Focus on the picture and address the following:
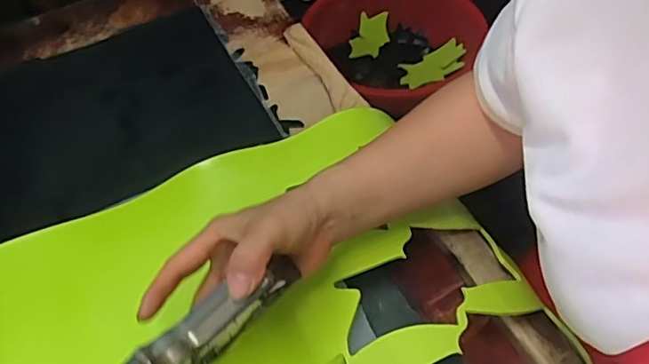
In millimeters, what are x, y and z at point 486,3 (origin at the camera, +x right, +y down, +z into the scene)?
(599, -658, 2004)

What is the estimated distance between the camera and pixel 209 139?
0.611m

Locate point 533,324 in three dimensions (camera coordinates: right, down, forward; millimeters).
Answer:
(167, 114, 432)

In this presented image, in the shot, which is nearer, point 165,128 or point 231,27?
point 165,128

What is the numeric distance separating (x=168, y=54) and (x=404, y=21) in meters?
0.756

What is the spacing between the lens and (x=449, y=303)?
469 millimetres

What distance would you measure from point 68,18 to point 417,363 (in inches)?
25.31

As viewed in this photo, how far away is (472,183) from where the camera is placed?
43.7 centimetres

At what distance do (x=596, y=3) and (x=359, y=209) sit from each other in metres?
0.205

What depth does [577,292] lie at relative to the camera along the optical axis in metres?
0.290

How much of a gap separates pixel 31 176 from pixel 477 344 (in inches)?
18.57

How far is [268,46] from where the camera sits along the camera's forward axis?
0.683 meters

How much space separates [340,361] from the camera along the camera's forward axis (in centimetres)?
38.9

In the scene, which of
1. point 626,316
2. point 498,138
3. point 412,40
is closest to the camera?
point 626,316

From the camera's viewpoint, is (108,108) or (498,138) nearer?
(498,138)

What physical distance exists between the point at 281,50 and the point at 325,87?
0.089m

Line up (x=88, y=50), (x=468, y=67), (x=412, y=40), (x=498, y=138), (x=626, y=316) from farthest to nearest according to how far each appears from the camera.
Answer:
(x=412, y=40), (x=468, y=67), (x=88, y=50), (x=498, y=138), (x=626, y=316)

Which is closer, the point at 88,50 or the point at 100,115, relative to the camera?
the point at 100,115

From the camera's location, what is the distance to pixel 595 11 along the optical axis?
0.828 feet

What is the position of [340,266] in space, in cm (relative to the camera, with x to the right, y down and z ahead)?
(1.3, 6.9, 44.3)

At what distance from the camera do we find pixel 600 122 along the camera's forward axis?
10.20 inches

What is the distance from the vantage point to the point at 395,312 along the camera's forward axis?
0.462m

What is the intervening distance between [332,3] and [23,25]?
0.696 m
